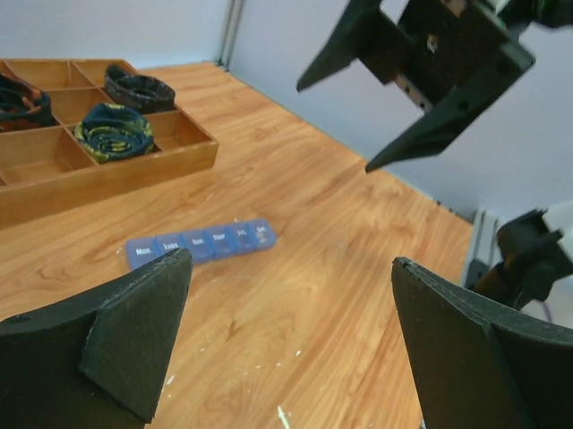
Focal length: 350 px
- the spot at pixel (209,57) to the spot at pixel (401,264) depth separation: 0.753 m
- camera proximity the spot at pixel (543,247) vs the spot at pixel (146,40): the spot at pixel (543,247)
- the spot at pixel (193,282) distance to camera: 0.375 m
